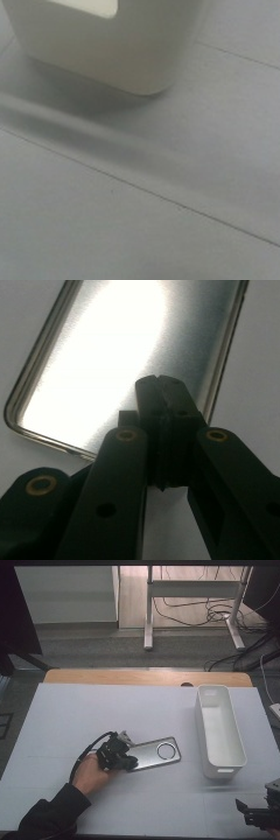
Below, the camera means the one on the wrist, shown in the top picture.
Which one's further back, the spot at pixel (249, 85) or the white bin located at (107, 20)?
spot at pixel (249, 85)
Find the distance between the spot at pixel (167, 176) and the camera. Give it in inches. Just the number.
6.6
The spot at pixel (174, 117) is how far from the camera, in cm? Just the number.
18.4
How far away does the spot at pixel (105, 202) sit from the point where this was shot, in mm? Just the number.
161
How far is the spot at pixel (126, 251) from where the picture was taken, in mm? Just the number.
152
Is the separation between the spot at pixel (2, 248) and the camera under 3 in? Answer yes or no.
No
